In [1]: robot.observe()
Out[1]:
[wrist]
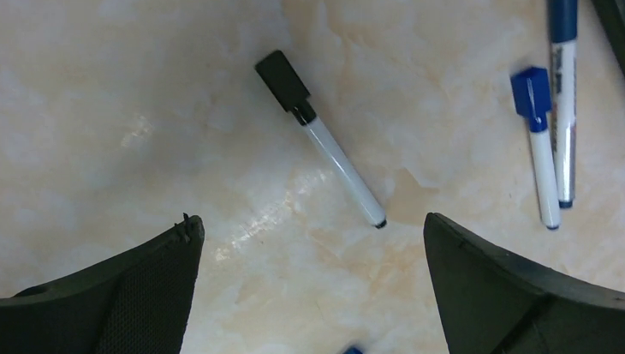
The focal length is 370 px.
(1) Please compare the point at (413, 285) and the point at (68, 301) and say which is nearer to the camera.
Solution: The point at (68, 301)
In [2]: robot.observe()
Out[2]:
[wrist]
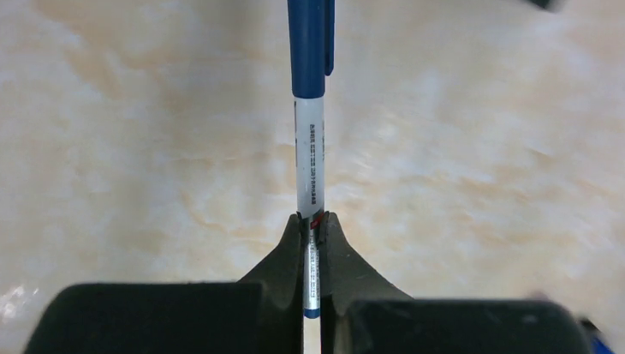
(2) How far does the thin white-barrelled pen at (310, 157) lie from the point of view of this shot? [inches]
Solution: 5.0 inches
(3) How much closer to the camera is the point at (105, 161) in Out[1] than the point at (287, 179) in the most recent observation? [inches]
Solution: 1.7 inches
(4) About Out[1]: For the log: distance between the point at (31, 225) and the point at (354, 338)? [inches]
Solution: 7.3 inches
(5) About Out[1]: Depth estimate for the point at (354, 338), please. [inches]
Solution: 9.2 inches
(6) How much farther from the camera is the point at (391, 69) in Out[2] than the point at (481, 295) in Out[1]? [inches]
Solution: 3.6 inches
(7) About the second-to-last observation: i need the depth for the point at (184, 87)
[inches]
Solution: 6.2 inches
